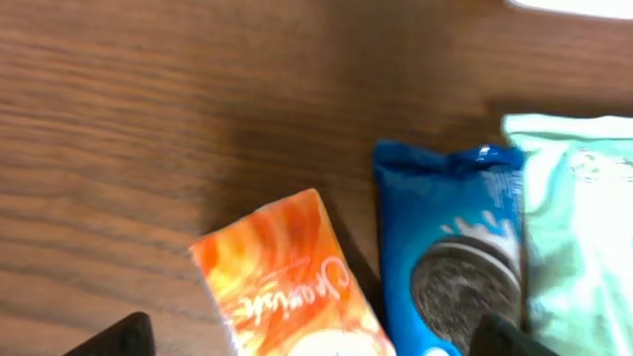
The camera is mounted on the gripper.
Question: Distance of the surface at 387,317 from the lens in mm? No need to be exact.
Answer: 163

Question: distance camera the surface at 25,89
Answer in mm. No need to be exact.
Answer: 181

Question: How far does the camera sit from the surface at 614,79 in mm? No need to be exact.
Answer: 207

Question: What's the spatial distance between the surface at 357,207 and the surface at 311,118 in mm? No need to be exact.
Answer: 45

Question: How far into the scene is the surface at 119,203, counting from the camera in mm? No need to be exact.
Answer: 178

